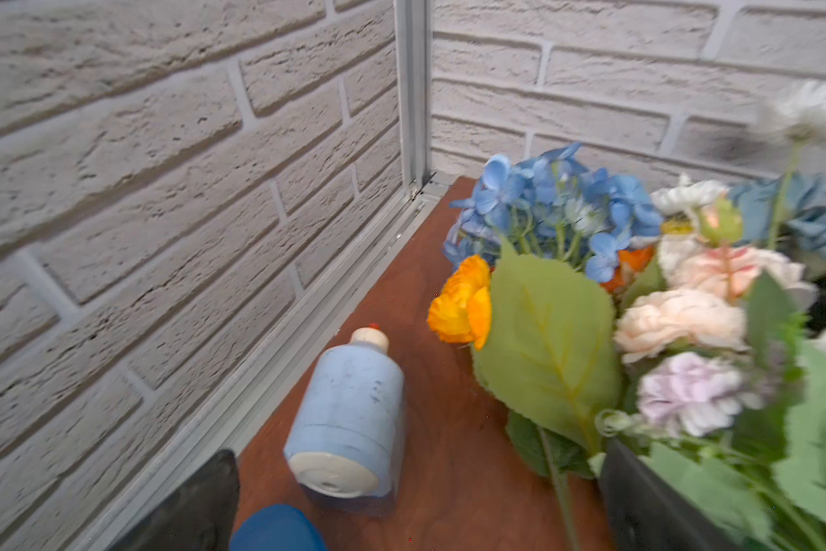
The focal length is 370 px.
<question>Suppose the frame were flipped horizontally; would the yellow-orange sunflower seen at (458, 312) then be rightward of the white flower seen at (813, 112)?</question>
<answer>Yes</answer>
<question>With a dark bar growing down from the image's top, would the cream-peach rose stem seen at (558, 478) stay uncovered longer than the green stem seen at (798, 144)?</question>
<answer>Yes</answer>
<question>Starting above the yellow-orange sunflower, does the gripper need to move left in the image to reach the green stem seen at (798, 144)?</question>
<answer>No</answer>
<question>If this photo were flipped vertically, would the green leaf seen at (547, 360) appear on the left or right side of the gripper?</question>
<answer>Right</answer>
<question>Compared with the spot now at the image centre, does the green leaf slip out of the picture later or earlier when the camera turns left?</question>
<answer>Earlier</answer>
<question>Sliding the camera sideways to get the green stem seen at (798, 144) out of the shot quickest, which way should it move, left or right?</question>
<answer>Left</answer>
